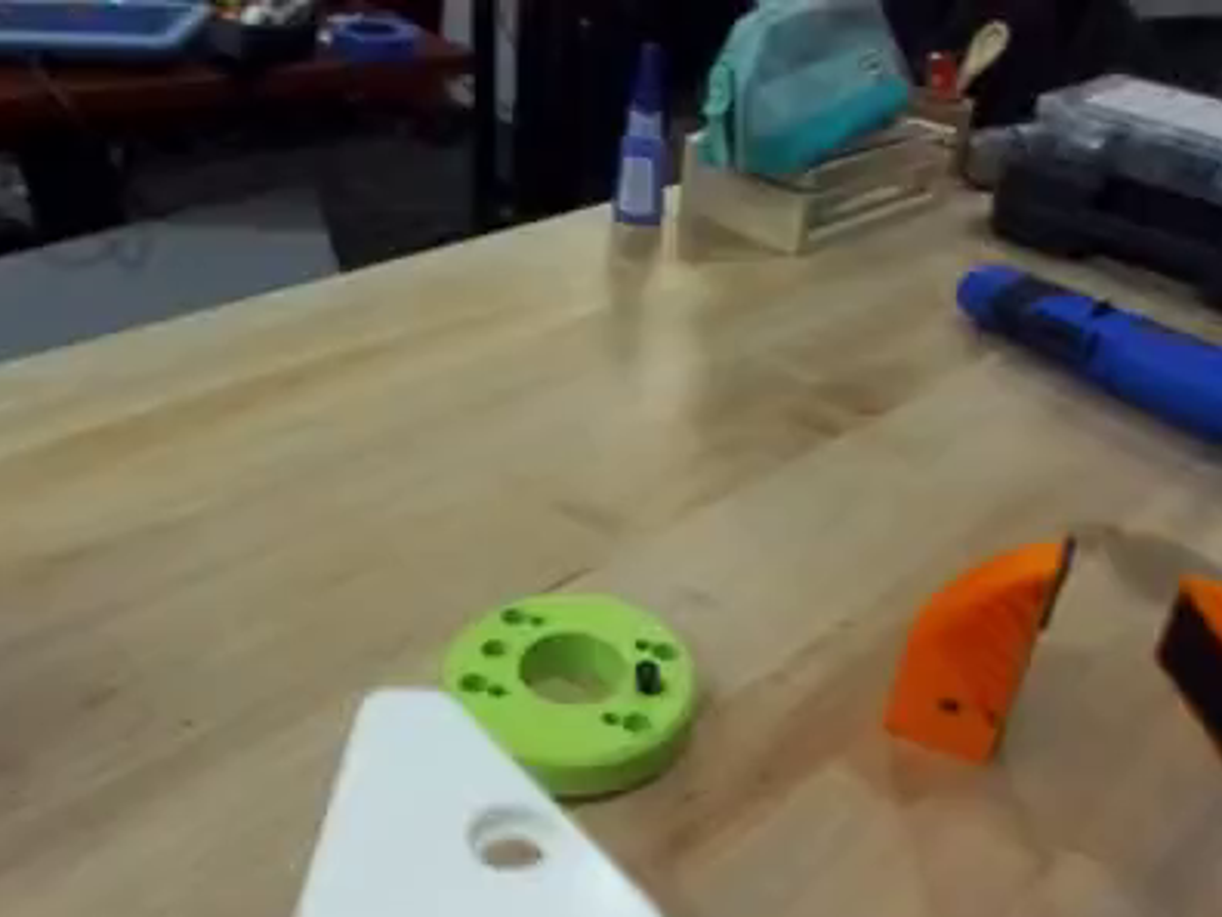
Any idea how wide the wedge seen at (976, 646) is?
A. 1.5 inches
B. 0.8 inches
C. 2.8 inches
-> A
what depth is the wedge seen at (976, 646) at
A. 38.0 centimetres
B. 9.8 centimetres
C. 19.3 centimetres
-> A
